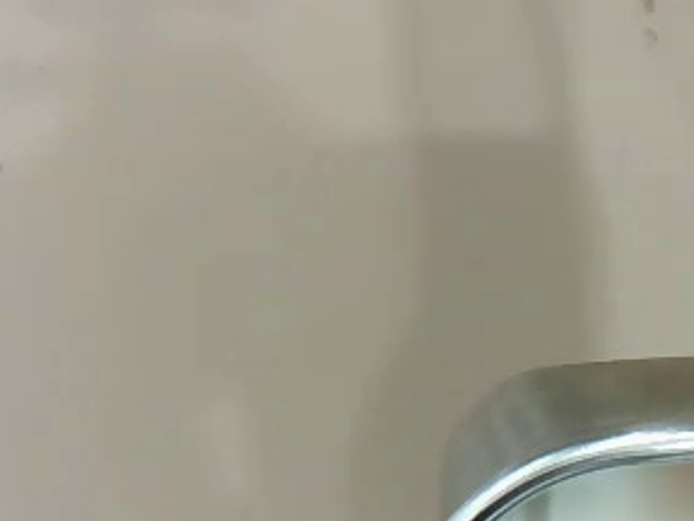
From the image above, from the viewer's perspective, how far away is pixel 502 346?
1.078 ft

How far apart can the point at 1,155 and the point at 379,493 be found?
0.200 m

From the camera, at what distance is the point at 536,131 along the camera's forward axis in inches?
12.26

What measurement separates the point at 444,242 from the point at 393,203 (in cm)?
2.4

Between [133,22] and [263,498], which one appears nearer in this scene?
[133,22]

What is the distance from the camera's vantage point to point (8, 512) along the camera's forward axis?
0.349 m

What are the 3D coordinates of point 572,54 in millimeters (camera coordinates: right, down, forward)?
(79, -76, 305)

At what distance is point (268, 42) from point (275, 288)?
9.0 cm

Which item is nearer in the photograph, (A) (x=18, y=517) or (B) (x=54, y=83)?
(B) (x=54, y=83)

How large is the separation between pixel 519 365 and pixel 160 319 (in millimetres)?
139

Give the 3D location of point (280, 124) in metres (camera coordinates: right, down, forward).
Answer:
(-0.024, -0.049, 0.314)

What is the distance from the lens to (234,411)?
337 millimetres

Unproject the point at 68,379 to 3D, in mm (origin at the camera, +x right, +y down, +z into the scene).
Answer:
(-112, 44, 336)

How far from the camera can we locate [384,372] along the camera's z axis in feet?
1.090

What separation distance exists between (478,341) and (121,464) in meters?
0.152

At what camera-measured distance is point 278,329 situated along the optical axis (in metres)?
0.329

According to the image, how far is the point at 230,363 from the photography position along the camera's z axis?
333 millimetres

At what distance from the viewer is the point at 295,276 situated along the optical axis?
0.325 meters

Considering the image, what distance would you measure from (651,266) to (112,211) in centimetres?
20.5

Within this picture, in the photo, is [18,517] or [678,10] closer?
[678,10]

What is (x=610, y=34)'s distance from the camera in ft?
0.996
